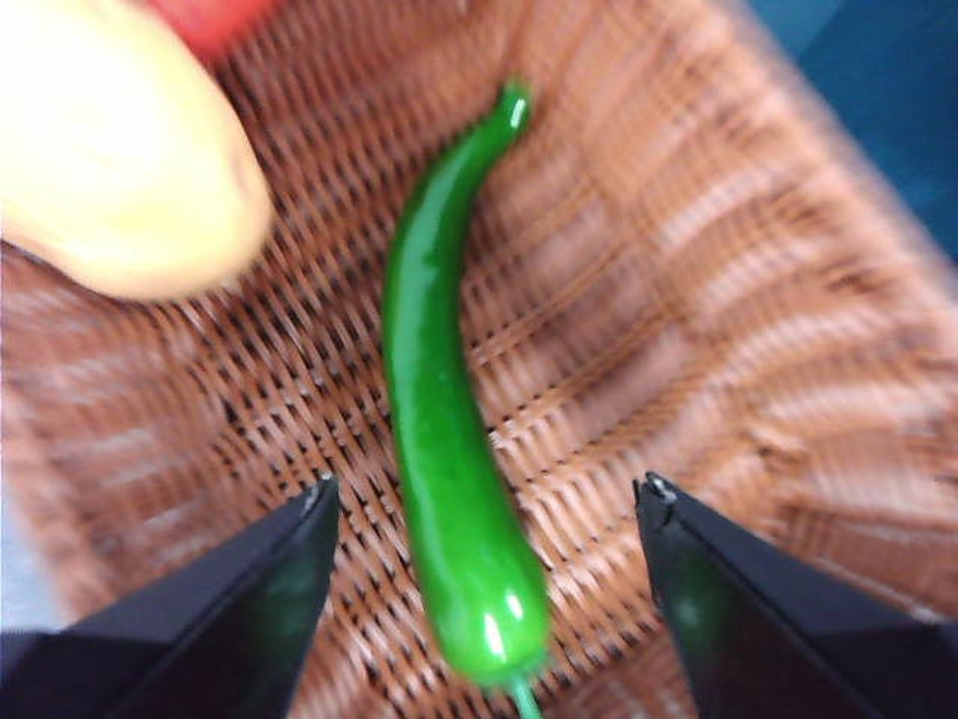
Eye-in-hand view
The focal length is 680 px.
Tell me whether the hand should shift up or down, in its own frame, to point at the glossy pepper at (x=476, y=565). down
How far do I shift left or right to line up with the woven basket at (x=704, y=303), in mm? 61 millimeters right
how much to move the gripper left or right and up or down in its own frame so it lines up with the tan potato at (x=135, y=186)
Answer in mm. 83 millimeters left / 54 millimeters up
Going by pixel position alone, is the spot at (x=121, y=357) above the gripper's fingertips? yep
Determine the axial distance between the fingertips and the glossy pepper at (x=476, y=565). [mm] about 23 millimeters
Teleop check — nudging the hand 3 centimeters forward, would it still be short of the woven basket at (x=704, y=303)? yep
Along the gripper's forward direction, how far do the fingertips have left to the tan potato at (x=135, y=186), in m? about 0.050 meters
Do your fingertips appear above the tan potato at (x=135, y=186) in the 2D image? nope
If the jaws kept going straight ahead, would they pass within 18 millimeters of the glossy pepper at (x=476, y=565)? nope
